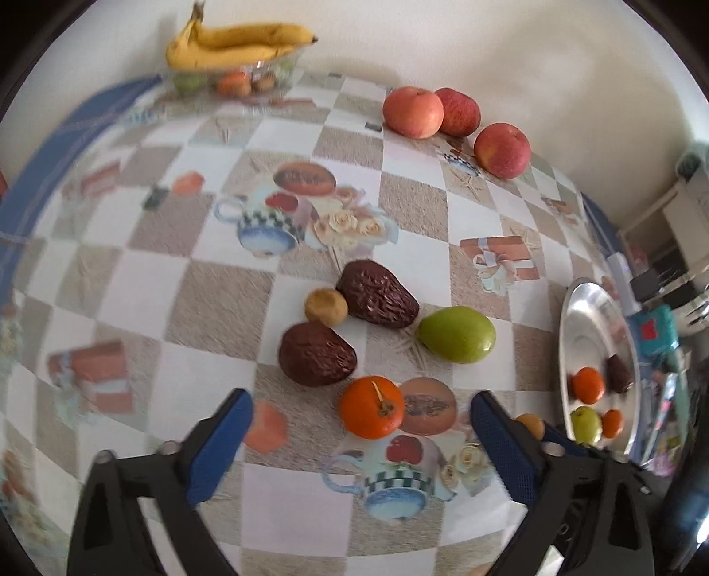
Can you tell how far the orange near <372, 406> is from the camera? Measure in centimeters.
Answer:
Estimated at 13.4 centimeters.
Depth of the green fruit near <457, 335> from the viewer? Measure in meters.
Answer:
0.162 meters from the camera.
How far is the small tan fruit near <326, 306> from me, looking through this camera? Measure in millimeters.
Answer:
Close to 154 millimeters.
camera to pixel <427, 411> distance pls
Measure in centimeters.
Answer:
Roughly 17.1 centimeters.
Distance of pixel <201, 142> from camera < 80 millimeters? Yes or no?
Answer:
No
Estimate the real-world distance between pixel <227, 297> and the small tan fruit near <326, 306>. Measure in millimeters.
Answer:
Approximately 68 millimeters.
